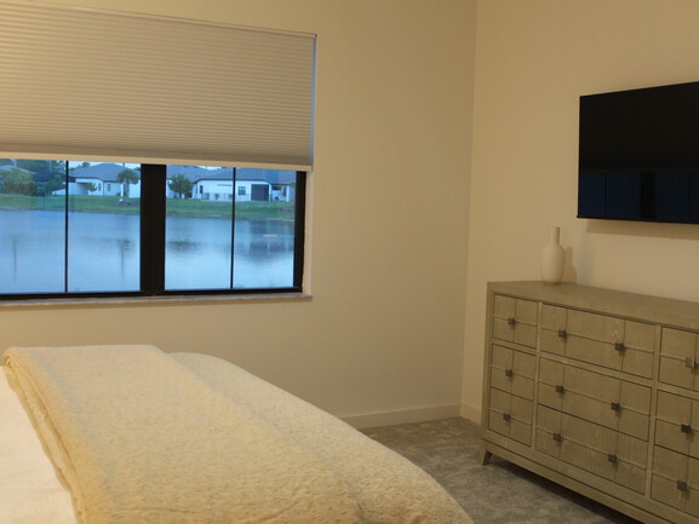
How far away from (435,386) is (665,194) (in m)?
1.99

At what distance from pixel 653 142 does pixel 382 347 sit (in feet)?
6.48

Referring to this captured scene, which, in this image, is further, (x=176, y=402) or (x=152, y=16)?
(x=152, y=16)

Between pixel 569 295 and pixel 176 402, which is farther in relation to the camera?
pixel 569 295

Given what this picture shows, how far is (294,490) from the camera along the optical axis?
168 centimetres

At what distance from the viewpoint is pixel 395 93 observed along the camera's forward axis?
480 centimetres

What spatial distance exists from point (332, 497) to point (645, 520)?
2.14 metres

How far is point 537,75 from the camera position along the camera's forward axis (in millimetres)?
4548

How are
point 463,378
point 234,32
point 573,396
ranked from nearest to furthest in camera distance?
1. point 573,396
2. point 234,32
3. point 463,378

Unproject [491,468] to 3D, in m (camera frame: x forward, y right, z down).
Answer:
(4.20, 0.72, 1.06)

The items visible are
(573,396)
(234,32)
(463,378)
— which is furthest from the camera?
(463,378)

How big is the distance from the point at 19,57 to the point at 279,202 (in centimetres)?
153

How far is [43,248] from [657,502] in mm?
3039

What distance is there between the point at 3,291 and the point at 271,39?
1901 millimetres

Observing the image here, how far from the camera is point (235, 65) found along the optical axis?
4356 mm

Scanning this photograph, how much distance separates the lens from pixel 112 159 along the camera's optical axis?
408cm

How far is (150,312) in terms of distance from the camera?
13.9 feet

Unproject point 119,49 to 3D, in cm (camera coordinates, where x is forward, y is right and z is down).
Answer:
(406, -114, -106)

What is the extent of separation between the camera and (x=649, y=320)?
3293 millimetres

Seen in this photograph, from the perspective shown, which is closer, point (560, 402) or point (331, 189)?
point (560, 402)

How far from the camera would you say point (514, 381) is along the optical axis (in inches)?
158

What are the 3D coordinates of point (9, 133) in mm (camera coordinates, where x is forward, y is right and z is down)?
(3875, -1607, -606)

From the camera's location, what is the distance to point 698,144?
347cm
